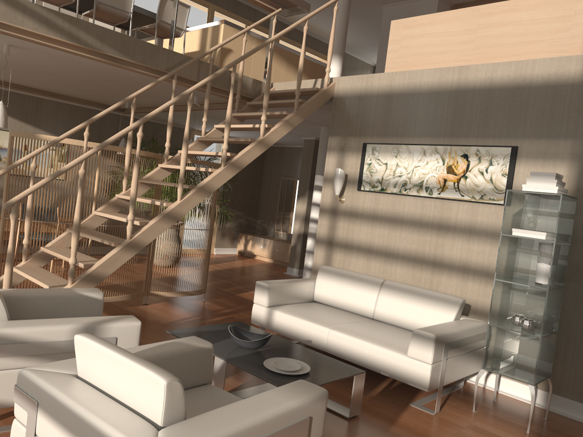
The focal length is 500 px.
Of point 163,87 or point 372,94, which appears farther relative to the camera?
point 163,87

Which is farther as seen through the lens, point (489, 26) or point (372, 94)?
point (372, 94)

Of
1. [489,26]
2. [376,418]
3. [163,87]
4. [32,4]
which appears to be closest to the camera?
[376,418]

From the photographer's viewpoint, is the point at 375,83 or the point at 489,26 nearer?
the point at 489,26

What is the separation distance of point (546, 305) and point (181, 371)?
2.40 metres

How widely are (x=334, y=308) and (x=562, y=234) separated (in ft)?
6.58

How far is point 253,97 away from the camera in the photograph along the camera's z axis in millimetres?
6035

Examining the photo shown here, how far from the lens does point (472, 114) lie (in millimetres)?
4386

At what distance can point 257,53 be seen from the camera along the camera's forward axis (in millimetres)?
7323

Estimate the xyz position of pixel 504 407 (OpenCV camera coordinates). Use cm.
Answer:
(159, 141, 377)

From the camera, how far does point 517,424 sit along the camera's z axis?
11.4 feet

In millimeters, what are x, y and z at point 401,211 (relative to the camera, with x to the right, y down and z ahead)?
(1046, -68, 4817)

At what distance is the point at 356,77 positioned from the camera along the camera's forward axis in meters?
5.26

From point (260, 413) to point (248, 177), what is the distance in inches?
358

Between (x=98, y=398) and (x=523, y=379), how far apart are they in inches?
112

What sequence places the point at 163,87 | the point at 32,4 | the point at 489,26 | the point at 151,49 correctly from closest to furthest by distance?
the point at 32,4 < the point at 489,26 < the point at 151,49 < the point at 163,87

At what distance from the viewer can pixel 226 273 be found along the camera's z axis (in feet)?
26.6

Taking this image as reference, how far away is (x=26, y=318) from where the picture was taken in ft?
10.1

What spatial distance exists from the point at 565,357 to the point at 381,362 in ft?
4.71

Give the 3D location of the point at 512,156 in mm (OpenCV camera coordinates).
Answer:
(1802, -508, 4114)

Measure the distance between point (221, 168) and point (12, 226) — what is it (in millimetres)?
1777

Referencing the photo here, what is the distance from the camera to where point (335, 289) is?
469 centimetres

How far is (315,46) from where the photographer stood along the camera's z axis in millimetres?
11764
